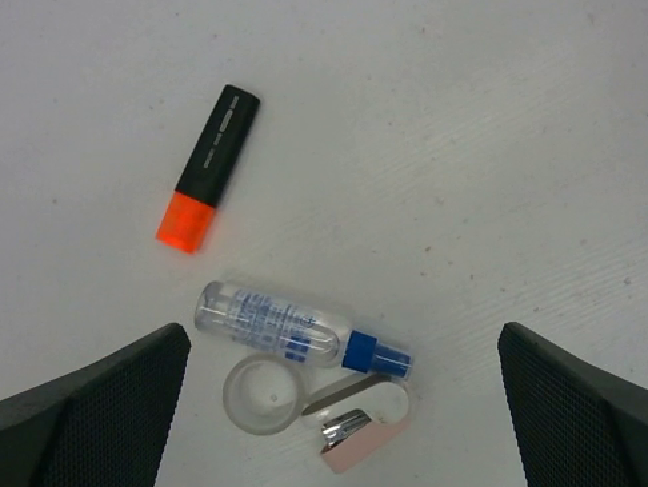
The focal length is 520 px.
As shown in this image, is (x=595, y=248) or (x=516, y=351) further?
(x=595, y=248)

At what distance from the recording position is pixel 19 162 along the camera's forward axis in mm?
354

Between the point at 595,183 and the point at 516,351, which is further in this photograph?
the point at 595,183

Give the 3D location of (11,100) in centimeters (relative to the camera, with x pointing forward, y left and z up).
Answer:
(35.5, 20.1, 9.2)

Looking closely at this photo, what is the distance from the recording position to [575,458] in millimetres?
94

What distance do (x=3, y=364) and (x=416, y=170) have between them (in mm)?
297

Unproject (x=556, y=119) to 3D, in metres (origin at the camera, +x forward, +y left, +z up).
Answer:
(0.309, -0.141, 0.075)

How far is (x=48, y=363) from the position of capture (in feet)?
1.141

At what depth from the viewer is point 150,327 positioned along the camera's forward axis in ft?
1.113

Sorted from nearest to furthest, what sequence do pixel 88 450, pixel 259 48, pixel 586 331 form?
1. pixel 88 450
2. pixel 586 331
3. pixel 259 48

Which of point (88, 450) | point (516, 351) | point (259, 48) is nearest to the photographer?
point (88, 450)

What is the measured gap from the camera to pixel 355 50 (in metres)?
0.326

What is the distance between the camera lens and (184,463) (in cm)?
33.4

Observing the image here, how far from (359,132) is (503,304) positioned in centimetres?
13.8

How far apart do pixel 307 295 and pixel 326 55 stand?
0.149m

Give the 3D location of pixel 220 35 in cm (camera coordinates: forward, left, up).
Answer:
(33.8, 6.4, 13.0)

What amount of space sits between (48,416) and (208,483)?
0.277m

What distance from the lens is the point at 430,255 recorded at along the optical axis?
0.317 metres

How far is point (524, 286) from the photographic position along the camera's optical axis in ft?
1.013

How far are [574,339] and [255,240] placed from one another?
207 millimetres

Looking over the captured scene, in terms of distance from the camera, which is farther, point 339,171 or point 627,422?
point 339,171

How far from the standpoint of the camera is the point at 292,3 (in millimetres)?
332

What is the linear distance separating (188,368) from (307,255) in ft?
0.345
